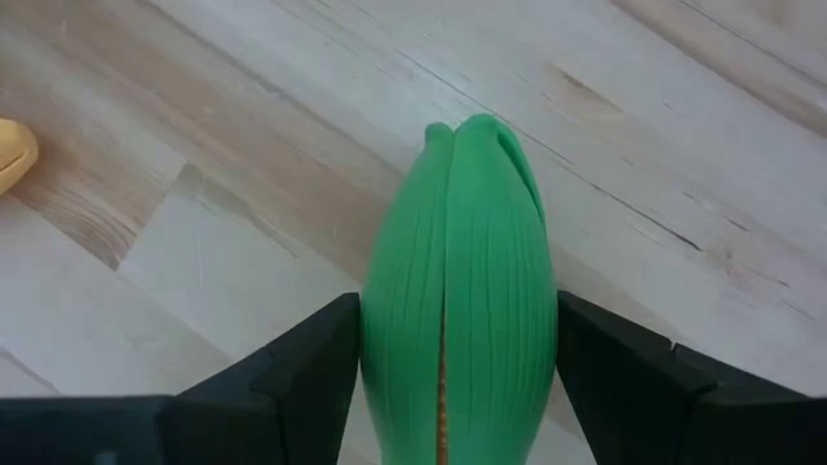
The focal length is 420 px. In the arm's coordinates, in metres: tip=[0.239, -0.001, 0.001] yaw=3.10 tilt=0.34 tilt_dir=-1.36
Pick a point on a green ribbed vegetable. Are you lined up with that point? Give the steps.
Green ribbed vegetable: at (460, 277)
Going straight down, the gripper lands at: (456, 306)
Gap right in the picture ≈ 0.001 m
Gap up in the picture ≈ 0.011 m
Picture right, in the arm's axes = (cos(yaw), sin(yaw)) = (cos(3.10), sin(3.10)) = (-0.999, 0.042)
Picture up, in the arm's axes = (-sin(yaw), cos(yaw)) = (-0.042, -0.999)
Move = gap right * picture right + gap up * picture up = 0.001 * (-0.999, 0.042) + 0.011 * (-0.042, -0.999) = (-0.001, -0.011) m
Goal = tip + move = (0.239, -0.001) + (-0.001, -0.011) = (0.238, -0.012) m
Distance to move = sqrt((-0.001)^2 + (-0.011)^2) = 0.011 m
Lined up (within 0.02 m)? 0.011 < 0.02, so yes
